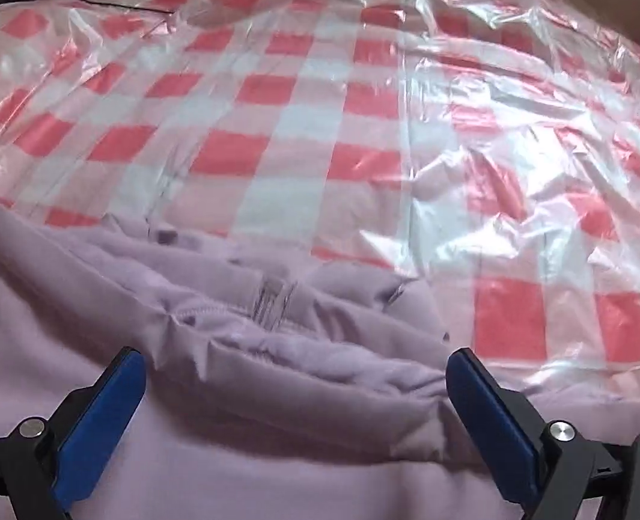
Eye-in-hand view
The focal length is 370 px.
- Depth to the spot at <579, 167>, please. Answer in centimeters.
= 30.9
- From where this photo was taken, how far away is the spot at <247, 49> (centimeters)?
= 39.9
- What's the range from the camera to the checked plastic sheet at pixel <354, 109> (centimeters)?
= 33.4
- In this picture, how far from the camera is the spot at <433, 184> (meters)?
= 0.281
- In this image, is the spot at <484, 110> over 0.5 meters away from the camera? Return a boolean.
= False
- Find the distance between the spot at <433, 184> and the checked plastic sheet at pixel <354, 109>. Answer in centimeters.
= 11.4
